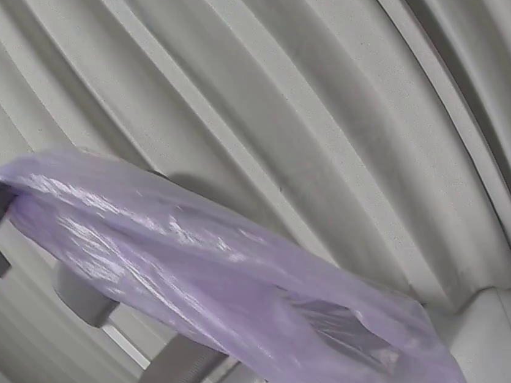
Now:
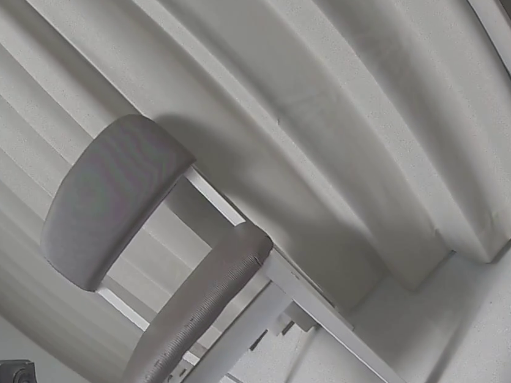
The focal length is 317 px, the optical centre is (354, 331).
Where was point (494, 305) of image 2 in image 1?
[462, 348]
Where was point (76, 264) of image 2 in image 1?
[82, 303]
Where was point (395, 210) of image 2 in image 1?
[374, 268]
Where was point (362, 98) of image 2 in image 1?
[351, 174]
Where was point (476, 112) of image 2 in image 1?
[443, 187]
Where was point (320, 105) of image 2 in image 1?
[315, 178]
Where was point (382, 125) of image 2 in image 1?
[366, 196]
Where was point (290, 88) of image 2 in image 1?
[291, 162]
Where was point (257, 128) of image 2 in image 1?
[258, 192]
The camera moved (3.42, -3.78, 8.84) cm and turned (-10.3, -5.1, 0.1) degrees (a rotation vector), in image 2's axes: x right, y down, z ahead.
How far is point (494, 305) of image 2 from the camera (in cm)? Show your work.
In image 1: (462, 348)
Lens distortion: too large to triangulate
Estimated depth ≈ 64.3 cm
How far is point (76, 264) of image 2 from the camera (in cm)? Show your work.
In image 1: (82, 303)
Lens distortion: too large to triangulate
Estimated depth ≈ 55.3 cm
